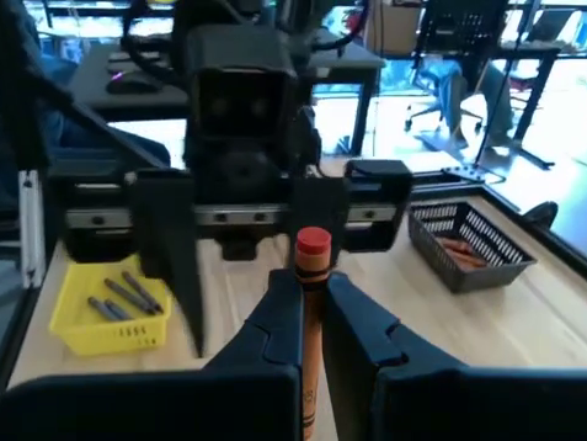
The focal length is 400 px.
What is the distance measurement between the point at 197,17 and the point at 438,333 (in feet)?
1.38

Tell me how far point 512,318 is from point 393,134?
2862 millimetres

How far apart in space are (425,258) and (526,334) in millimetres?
158

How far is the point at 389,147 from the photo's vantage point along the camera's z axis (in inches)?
118.00

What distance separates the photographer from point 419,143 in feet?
10.14

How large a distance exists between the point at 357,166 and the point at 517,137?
3.62 metres

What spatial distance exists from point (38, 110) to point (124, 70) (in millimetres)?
627

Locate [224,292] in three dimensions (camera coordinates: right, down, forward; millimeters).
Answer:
(-88, 92, 506)

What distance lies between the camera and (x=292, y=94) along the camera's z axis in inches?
7.51

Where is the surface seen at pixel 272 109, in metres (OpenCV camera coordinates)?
(-0.010, -0.055, 0.196)

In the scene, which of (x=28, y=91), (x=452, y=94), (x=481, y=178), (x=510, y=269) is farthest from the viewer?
(x=452, y=94)

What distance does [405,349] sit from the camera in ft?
0.21

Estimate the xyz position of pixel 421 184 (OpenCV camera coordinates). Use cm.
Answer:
(24.6, -7.0, 77.9)

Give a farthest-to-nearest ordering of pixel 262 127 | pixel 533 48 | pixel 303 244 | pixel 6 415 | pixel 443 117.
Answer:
pixel 443 117, pixel 533 48, pixel 262 127, pixel 303 244, pixel 6 415

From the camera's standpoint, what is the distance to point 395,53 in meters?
2.24

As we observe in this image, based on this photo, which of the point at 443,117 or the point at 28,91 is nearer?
the point at 28,91

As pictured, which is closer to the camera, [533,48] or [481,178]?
[481,178]

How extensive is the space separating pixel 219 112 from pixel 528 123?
3.63 meters

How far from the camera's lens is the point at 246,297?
503mm

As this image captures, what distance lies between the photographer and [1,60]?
43.6 cm

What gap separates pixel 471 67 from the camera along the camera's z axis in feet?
8.01

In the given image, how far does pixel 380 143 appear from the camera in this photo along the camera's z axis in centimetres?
306.2

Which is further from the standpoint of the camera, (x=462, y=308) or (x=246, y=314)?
(x=462, y=308)
